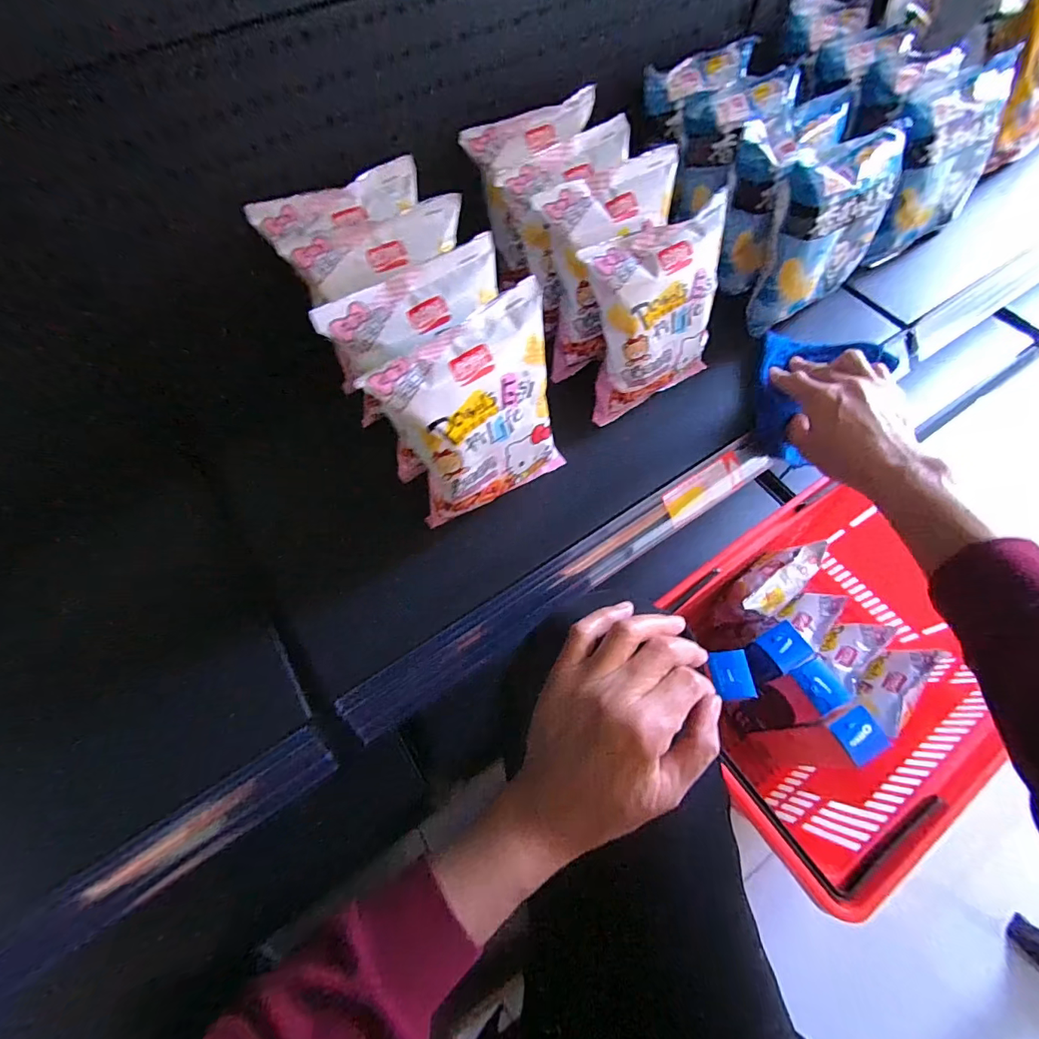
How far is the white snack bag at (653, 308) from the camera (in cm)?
42.9
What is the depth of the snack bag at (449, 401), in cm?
37.3
